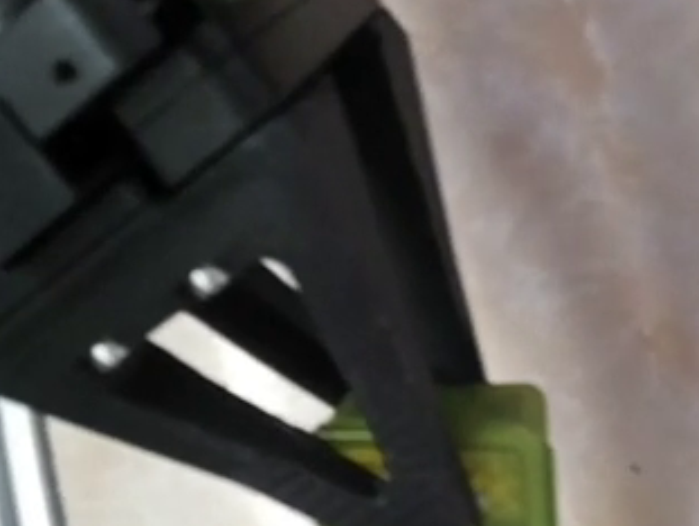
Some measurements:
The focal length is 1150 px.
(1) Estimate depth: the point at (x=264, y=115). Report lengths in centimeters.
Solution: Close to 14.5 centimeters.
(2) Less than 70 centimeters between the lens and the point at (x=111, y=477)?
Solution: yes
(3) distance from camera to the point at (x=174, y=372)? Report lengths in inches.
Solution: It's 7.1 inches away.
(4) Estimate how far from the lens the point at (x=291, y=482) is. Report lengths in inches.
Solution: Looks like 7.1 inches.
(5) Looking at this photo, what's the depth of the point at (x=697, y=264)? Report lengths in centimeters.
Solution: That's 29.4 centimeters.
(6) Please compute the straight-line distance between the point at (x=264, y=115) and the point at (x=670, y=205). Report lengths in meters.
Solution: Approximately 0.184 meters.
